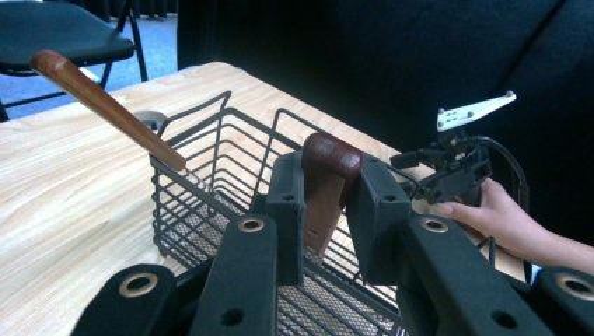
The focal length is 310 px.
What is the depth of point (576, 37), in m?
0.899
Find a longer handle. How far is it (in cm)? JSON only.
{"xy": [105, 105], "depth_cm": 13.6}
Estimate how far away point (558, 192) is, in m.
1.041
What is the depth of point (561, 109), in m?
0.966
